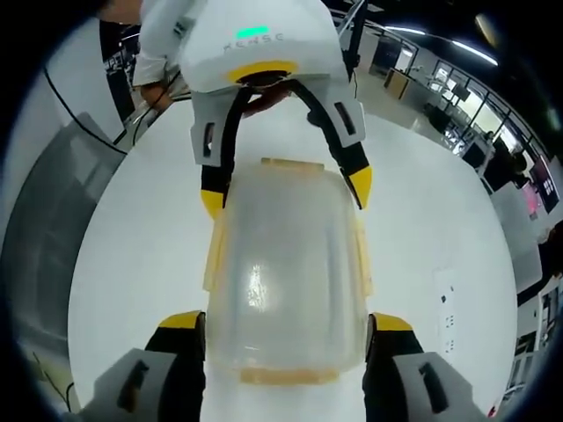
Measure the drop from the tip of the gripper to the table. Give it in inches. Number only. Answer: 2.2
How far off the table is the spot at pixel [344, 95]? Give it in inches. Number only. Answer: 6.1
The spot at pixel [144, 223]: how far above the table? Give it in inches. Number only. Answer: 0.0
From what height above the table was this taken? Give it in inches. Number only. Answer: 7.6
